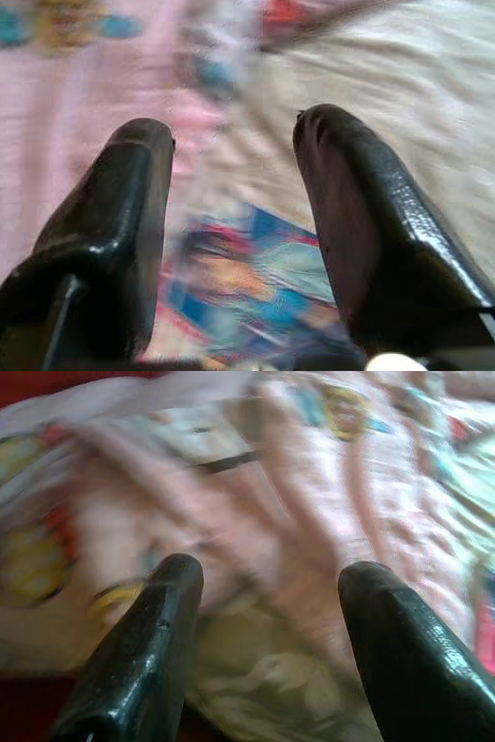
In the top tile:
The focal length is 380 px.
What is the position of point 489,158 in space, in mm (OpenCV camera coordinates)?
(209, -24, 334)

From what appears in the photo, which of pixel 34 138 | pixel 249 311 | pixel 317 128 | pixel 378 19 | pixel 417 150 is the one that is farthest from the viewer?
pixel 378 19

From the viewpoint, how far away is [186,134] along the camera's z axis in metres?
0.322

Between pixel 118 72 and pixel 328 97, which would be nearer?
pixel 118 72

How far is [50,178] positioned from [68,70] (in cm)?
10.2

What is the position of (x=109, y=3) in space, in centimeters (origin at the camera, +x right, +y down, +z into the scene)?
(-13.1, -17.3, 35.0)

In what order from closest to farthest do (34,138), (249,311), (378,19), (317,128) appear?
(317,128) < (249,311) < (34,138) < (378,19)

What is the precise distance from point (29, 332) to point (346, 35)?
0.432 metres

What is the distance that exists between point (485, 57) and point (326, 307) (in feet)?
1.126

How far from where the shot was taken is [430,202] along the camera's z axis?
0.212 ft

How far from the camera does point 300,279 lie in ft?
0.862

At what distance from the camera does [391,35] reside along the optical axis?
0.435 metres

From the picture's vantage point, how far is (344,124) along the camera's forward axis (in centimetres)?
8.0

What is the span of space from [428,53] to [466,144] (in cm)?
13.3

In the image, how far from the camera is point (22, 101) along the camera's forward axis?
298mm

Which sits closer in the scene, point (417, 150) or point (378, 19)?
point (417, 150)

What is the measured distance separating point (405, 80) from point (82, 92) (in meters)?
0.316

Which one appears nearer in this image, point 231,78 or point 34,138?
point 34,138

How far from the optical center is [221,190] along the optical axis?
31.4 centimetres

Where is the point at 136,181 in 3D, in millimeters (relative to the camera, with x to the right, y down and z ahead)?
(-19, -1, 64)

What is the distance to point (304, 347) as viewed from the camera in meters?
0.236

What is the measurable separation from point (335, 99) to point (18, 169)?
0.290 metres

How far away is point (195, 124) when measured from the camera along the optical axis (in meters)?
0.329
